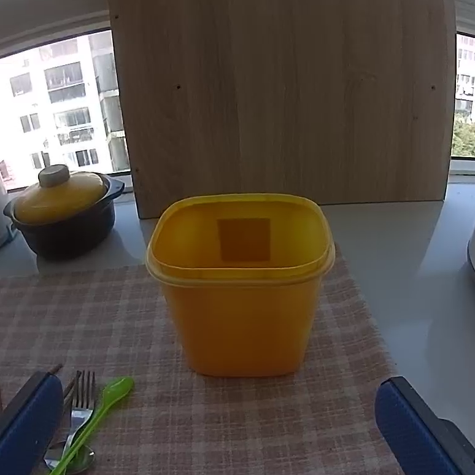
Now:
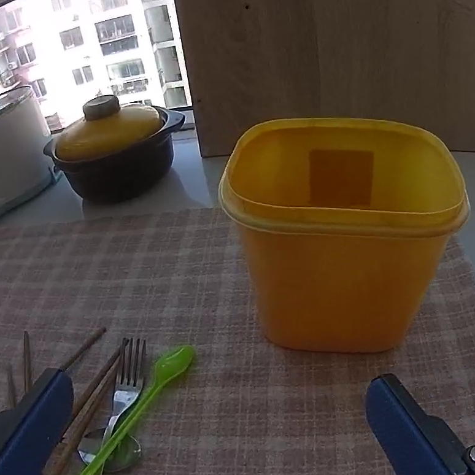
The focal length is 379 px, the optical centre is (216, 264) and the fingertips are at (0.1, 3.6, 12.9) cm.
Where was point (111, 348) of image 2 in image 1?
[67, 380]
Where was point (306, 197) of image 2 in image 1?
[217, 256]
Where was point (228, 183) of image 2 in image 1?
[151, 251]
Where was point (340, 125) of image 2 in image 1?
[241, 199]
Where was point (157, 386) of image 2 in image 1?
[105, 408]
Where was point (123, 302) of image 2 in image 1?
[75, 343]
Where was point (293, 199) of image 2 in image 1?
[203, 260]
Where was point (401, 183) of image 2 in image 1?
[291, 242]
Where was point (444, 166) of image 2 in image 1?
[320, 227]
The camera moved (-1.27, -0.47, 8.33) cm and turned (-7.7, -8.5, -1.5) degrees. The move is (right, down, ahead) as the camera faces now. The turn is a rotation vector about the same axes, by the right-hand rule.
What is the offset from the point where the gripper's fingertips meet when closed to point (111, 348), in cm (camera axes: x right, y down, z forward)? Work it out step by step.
Match in image 1: (67, 380)
Lens distortion: too large to triangulate
Depth ≈ 31.2 cm
Right of the camera ≈ -9.0 cm
Down from the camera ≈ 7.3 cm
From the fingertips = (right, down, depth) − fingertips = (-9.0, 7.3, 31.2) − (0.1, 3.6, 12.9) = (-9.1, 3.7, 18.3) cm
Is that point where the fingertips would close? no
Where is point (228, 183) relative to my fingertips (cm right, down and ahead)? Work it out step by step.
Match in image 1: (151, 251)
Lens distortion: small
Without the rotation = (151, 251) rotated by (7.7, 8.5, 1.5) degrees = (208, 199)
Disparity in x = 208 − 228 = -20 px
Pixels from centre = 208 − 216 = -8 px
Depth = (focal length × move right − pixels from centre × move ahead) ÷ disparity = (379 × (-1.27) − (-8) × 8.33) ÷ (-20) = (-481.33 − (-66.64)) ÷ (-20) = -414.69 ÷ (-20) = 20.7 cm
Right of the camera = (x − centre x) × depth ÷ focal length = (228 − 216) × 20.7 ÷ 379 = 0.7 cm
Down from the camera = (y − centre y) × depth ÷ focal length = (183 − 264) × 20.7 ÷ 379 = -4.4 cm
From the fingertips = (right, down, depth) − fingertips = (0.7, -4.4, 20.7) − (0.1, 3.6, 12.9) = (0.6, -8.0, 7.8) cm
Is that point where the fingertips would close? no
